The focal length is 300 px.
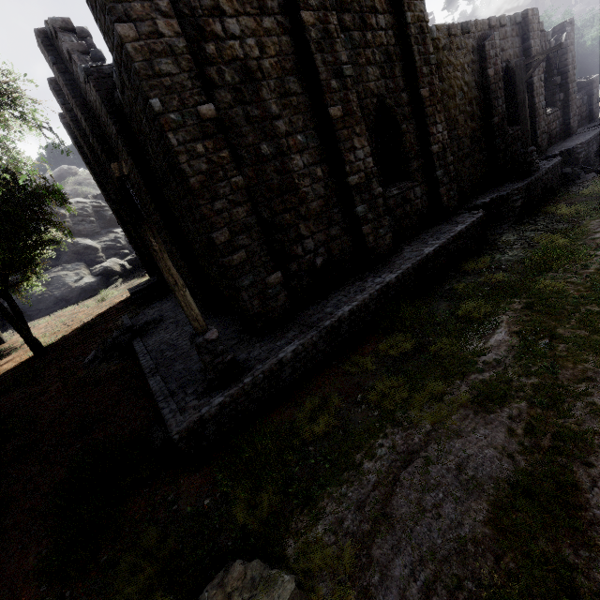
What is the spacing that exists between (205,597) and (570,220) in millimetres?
14464

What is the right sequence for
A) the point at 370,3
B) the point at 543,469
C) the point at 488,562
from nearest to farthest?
1. the point at 488,562
2. the point at 543,469
3. the point at 370,3

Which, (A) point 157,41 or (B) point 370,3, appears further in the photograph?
(B) point 370,3

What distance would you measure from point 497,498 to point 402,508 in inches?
44.8

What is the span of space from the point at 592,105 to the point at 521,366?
27650mm

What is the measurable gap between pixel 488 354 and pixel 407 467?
3.00 meters

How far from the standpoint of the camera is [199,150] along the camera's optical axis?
7.01 m

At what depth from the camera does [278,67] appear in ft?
26.7

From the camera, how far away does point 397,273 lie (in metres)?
9.00

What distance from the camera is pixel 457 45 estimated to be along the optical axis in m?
12.4

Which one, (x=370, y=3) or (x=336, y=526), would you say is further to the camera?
(x=370, y=3)

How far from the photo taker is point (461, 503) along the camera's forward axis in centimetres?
373

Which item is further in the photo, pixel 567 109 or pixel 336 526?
pixel 567 109

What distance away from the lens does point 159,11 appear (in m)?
6.27

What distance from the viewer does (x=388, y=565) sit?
341cm

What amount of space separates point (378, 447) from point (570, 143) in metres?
22.4

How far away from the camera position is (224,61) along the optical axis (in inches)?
289

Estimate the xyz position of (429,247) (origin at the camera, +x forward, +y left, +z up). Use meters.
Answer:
(10.03, -4.34, 1.77)

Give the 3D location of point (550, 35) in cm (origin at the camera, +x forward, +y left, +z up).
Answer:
(1698, -1420, 1499)

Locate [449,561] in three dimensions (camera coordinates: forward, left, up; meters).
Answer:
(3.28, -1.63, -2.85)

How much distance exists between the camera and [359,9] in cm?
944

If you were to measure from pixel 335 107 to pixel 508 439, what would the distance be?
9083 millimetres

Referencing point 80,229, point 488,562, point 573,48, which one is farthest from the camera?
point 80,229
